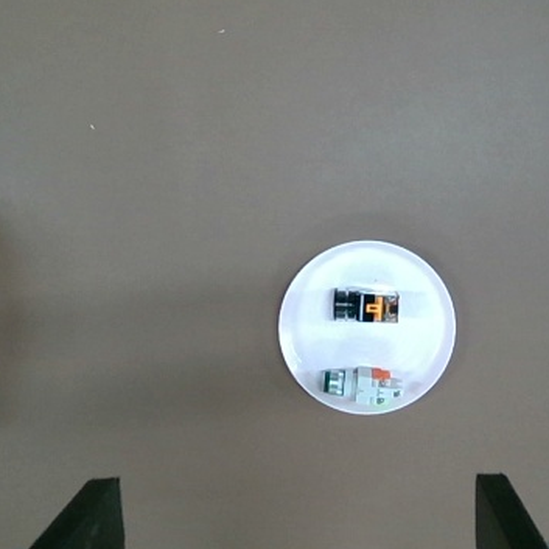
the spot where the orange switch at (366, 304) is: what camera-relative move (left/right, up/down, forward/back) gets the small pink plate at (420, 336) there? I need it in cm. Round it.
6 cm to the left, 4 cm up, 3 cm back
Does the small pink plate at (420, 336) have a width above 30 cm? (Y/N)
N
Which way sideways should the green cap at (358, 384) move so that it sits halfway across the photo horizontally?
Left
